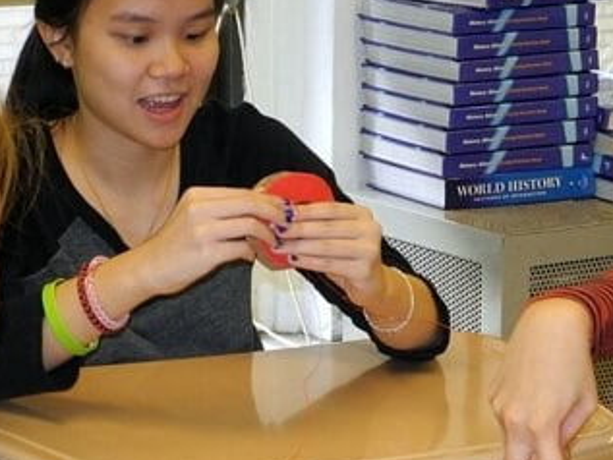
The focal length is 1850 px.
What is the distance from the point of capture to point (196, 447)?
6.47 ft

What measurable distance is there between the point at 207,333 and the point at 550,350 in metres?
0.76

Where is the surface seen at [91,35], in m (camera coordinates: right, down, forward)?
(-0.28, -0.25, 2.40)

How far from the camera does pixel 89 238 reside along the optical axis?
7.82ft

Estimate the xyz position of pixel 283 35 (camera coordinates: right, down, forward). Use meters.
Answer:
(-0.04, -0.36, 3.41)

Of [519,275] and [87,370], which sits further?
[519,275]

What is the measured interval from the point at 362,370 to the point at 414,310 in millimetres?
100

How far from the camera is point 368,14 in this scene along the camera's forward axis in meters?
3.30

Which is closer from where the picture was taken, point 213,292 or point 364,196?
point 213,292

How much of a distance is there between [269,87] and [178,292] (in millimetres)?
1086

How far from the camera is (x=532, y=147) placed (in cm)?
322

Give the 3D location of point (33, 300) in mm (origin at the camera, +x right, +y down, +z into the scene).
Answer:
(-315, 82, 2136)

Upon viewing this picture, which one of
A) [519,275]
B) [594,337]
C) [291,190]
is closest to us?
[594,337]

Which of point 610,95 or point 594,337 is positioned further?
point 610,95

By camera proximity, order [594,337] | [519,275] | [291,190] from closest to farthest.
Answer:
[594,337]
[291,190]
[519,275]

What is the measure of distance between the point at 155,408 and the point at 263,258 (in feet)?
0.73

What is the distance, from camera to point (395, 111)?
327 cm

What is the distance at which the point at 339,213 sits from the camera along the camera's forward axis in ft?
7.20

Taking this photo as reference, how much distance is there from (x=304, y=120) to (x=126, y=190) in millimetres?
1010

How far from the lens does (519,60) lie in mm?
3167

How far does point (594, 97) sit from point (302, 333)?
0.71m

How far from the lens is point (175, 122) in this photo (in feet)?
7.84

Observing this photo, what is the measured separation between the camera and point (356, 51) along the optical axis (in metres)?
3.35
